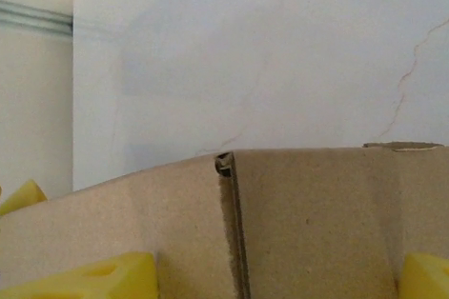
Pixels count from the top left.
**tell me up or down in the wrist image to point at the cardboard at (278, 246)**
up

